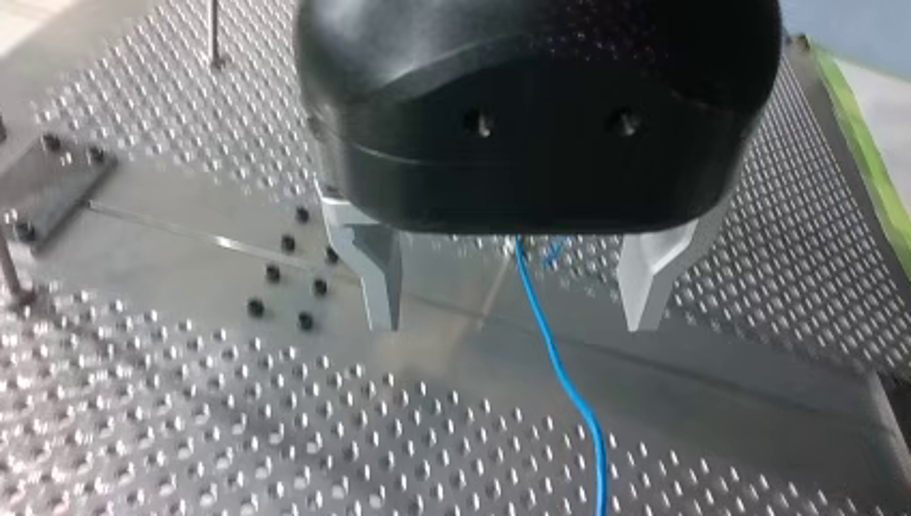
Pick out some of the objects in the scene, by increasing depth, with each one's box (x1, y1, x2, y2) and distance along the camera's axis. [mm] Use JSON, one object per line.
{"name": "metal rod", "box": [0, 230, 24, 299], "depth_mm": 346}
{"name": "black screw", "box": [13, 221, 37, 243], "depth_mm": 389}
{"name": "black screw", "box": [247, 297, 264, 318], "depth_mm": 397}
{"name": "gray metal plate", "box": [0, 138, 116, 252], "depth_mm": 417}
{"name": "black screw", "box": [41, 133, 62, 153], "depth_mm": 440}
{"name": "metal rod", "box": [208, 0, 221, 69], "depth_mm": 559}

